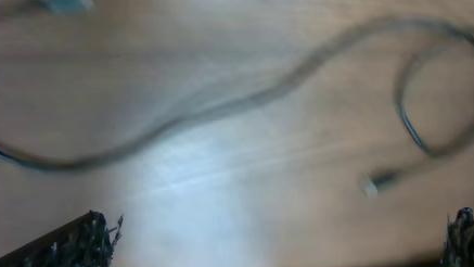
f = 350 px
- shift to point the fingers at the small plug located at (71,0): 152 millimeters to the left, then 31 millimeters up
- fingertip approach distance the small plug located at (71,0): 188 millimeters
